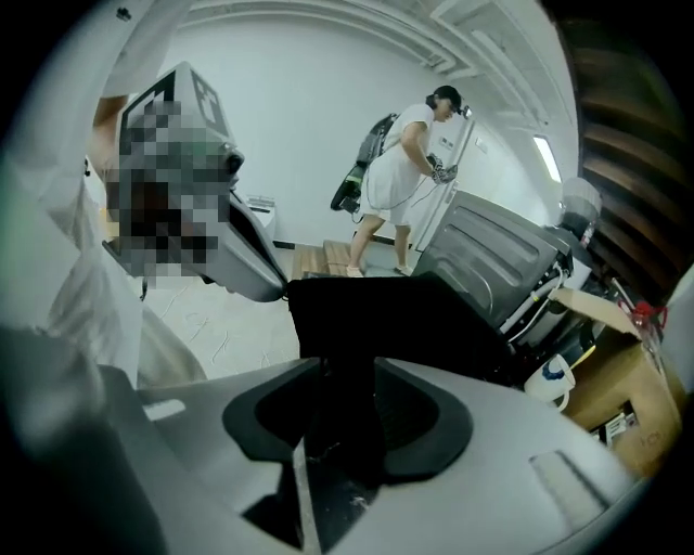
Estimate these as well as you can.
Input: depth from camera for the person at x=401, y=179
Answer in centimeters.
Output: 95.3 cm
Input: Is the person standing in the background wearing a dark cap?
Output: Yes, the person standing in the background has a dark cap on.
Input: Can you tell me whether the point at x=252, y=278 or the point at x=455, y=247 is closer to the camera?
Output: The point at x=252, y=278
Input: Can you measure the point at x=389, y=198 to the point at x=265, y=330? Answer in centimeters.
Output: 127.0 cm
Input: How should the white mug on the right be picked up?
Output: Gently by the handle, keeping it upright.
Input: What's the straight distance from the point at x=322, y=142 over to the person at x=401, y=179? Answer in centimeters.
Output: 100.3 cm
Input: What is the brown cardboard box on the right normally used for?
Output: It is normally used for storing or carrying things.
